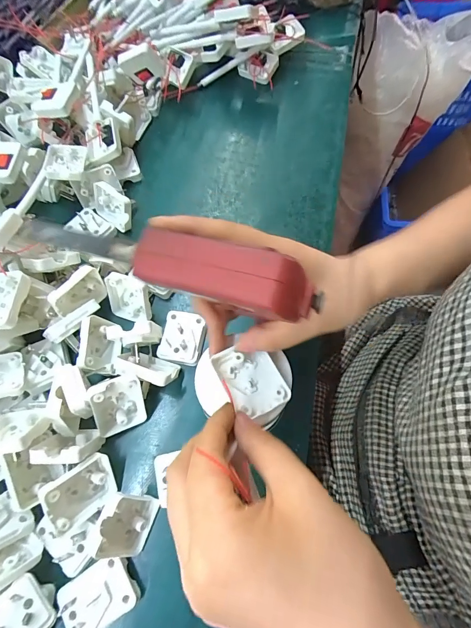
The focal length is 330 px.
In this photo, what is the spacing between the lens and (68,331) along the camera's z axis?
0.930ft

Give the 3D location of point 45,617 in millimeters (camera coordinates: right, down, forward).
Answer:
(-124, 197, 217)

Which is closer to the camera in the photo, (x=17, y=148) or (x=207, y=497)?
(x=207, y=497)

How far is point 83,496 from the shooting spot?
0.25m

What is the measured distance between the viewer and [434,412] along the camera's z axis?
0.581ft

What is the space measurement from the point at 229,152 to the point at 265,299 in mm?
322

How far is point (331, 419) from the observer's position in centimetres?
36.2

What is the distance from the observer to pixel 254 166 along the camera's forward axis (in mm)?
395

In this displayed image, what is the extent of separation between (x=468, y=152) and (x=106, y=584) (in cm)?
136.9

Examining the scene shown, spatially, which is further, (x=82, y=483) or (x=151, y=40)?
(x=151, y=40)

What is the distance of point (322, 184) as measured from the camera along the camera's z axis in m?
0.38

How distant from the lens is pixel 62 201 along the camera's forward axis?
0.39 m

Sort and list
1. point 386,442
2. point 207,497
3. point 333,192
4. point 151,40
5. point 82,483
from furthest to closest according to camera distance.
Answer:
1. point 151,40
2. point 333,192
3. point 386,442
4. point 82,483
5. point 207,497

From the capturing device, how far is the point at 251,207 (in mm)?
365

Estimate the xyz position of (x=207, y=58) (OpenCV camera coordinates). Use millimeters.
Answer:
(-36, -329, 429)

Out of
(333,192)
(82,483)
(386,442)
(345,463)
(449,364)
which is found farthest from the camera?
(333,192)

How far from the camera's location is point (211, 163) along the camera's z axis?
0.40 m

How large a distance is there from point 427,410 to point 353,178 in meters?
0.86

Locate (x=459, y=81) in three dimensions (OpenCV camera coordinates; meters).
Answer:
(0.516, -0.535, 0.768)

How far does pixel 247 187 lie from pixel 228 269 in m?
0.26

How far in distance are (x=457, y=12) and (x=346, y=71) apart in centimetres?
104.2

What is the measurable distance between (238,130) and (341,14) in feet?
0.91

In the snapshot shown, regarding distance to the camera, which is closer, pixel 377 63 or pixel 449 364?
pixel 449 364
